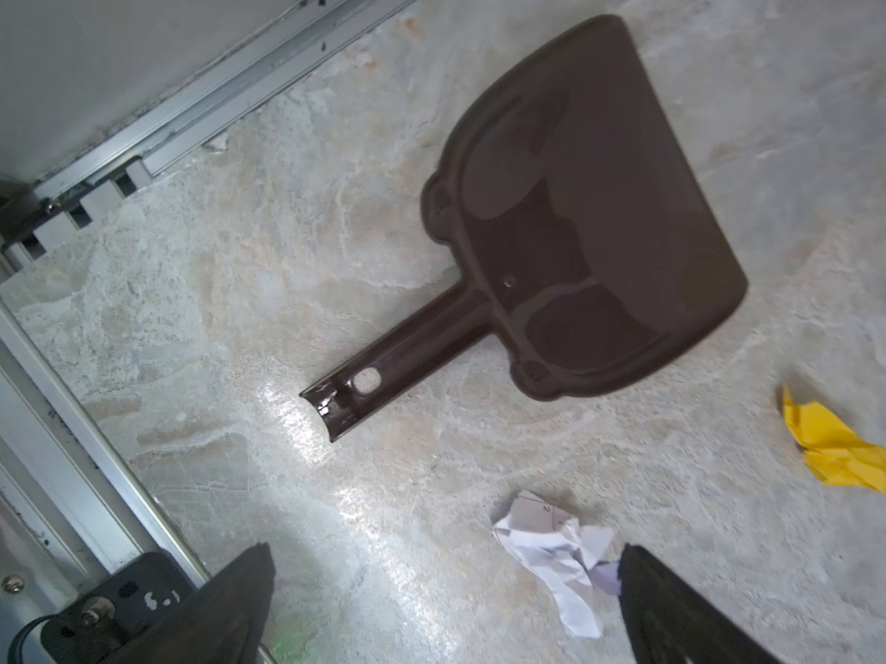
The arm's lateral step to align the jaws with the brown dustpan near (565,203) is 3 inches right.
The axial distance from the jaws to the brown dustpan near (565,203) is 6 inches.
